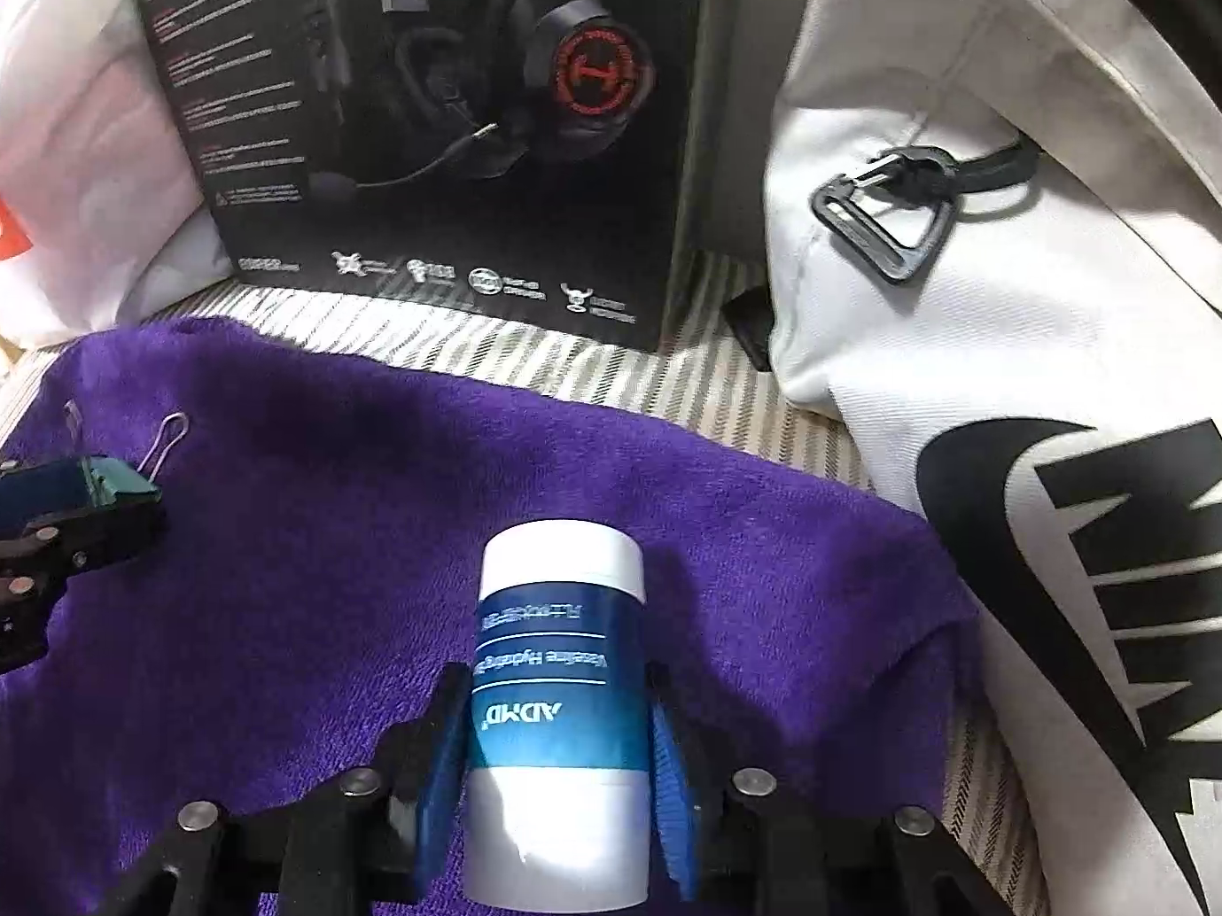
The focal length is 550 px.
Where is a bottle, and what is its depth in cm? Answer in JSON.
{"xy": [556, 758], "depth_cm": 8.4}
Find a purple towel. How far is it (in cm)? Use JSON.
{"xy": [306, 594], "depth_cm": 13.8}
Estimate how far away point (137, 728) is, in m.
0.118
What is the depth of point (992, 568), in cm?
8.8
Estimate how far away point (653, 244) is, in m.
0.144
